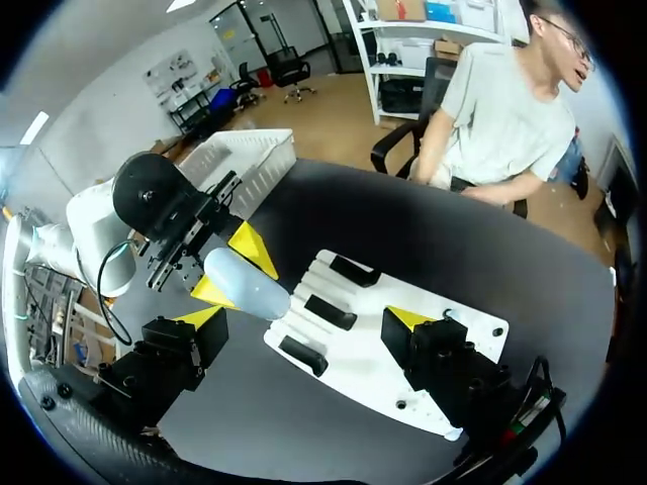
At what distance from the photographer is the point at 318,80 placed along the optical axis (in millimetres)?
2995

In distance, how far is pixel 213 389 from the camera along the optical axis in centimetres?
24.2

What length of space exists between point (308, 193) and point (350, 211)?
3.78 inches

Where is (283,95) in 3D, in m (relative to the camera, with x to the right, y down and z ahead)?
(-0.470, -2.322, 2.967)

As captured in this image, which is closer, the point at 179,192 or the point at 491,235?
the point at 179,192

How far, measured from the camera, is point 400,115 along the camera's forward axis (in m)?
1.531

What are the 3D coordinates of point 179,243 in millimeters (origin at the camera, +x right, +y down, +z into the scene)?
(-112, 6, 157)

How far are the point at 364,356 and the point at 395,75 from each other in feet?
7.487

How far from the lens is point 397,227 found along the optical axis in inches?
12.02

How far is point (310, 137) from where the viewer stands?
1.892 meters

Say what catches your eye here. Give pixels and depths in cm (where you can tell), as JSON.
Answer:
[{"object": "case", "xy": [247, 285], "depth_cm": 10.2}, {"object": "forearm", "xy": [495, 192]}]

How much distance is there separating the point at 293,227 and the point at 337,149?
151.1cm

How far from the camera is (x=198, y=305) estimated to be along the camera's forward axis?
33.6 cm

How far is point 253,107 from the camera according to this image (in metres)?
3.055

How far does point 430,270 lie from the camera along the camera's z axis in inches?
10.03

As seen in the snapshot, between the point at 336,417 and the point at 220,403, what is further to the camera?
the point at 220,403

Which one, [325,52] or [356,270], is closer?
[356,270]

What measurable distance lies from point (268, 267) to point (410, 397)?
0.217 metres
